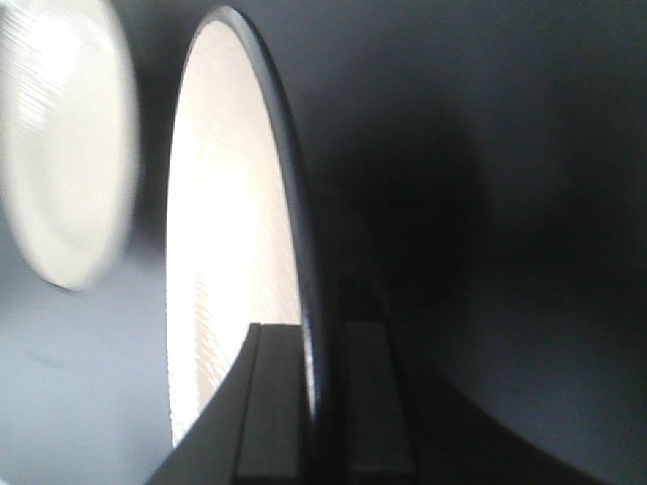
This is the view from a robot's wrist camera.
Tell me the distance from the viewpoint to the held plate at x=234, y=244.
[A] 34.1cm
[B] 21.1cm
[B]
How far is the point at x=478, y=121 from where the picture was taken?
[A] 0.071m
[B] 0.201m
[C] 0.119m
[B]
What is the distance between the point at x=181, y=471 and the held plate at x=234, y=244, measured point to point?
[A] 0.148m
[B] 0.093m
[A]
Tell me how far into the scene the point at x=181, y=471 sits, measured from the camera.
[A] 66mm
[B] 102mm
[A]
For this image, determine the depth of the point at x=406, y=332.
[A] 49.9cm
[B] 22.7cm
[B]
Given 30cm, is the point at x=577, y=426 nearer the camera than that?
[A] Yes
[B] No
[A]
